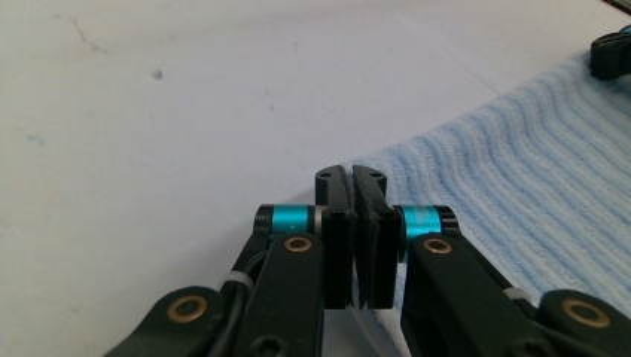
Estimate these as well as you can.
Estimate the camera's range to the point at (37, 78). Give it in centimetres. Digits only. 14.2
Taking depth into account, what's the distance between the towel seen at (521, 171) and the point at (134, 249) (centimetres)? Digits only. 18.4
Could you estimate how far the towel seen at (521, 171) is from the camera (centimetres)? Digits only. 17.1
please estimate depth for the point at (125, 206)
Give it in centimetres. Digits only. 11.6
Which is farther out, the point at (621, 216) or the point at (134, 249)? point at (621, 216)
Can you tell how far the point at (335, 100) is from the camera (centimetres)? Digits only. 17.7
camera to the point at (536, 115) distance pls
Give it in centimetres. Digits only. 19.5
